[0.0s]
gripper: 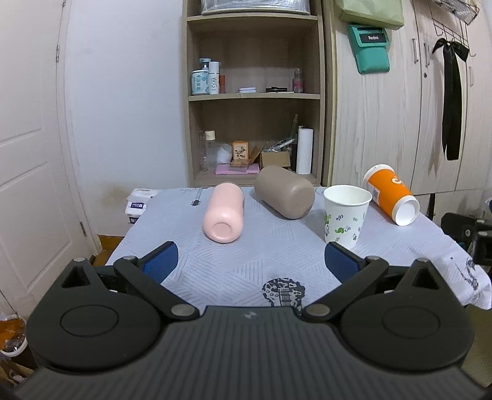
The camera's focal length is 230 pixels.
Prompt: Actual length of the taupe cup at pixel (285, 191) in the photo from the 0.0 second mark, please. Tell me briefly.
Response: Maybe 0.121 metres.

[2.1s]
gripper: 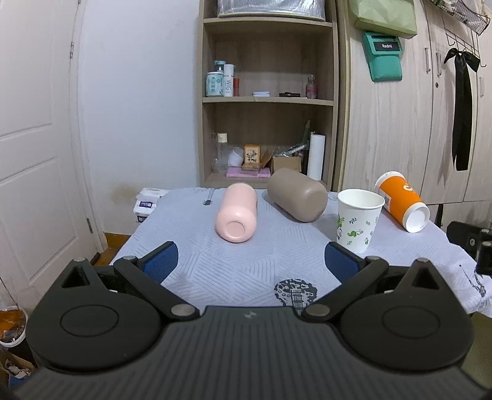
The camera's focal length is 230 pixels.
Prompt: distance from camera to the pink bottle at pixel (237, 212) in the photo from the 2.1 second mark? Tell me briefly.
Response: It's roughly 0.324 metres from the lens.

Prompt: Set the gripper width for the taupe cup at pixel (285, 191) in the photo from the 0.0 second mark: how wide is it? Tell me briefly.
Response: Approximately 0.075 metres.

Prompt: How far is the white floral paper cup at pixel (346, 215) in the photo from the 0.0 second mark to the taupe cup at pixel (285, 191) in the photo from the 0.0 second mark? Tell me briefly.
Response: Close to 0.122 metres.

